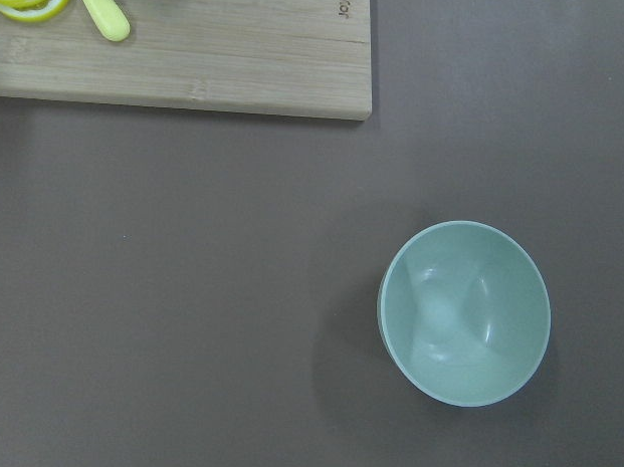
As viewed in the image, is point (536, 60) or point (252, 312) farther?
point (536, 60)

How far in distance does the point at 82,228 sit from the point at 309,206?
0.175m

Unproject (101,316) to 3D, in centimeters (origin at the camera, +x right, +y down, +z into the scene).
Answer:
(-15.5, 6.2, 34.4)

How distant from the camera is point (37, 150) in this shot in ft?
1.157

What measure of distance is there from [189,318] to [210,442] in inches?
3.64

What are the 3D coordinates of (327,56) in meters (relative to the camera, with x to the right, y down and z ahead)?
(0.013, -0.148, 0.393)

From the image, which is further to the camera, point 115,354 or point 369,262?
point 369,262

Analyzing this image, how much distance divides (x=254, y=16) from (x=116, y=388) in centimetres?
31.0

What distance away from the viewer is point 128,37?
36.2cm

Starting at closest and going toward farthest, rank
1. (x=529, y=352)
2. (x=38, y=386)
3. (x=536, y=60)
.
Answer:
(x=38, y=386) → (x=529, y=352) → (x=536, y=60)

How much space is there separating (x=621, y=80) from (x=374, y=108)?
0.866ft

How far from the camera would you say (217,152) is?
14.91 inches

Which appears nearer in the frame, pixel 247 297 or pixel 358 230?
pixel 247 297

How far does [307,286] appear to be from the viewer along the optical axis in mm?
377

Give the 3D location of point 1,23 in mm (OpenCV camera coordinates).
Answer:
(-231, -157, 346)

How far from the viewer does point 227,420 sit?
0.349 m

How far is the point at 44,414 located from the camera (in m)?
0.327

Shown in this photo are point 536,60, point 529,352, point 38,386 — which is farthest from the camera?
point 536,60

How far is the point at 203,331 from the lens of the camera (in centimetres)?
35.6

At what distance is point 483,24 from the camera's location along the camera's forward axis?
44.6 centimetres

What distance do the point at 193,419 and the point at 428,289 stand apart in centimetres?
21.2

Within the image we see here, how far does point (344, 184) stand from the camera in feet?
1.297

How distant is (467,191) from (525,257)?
83 millimetres
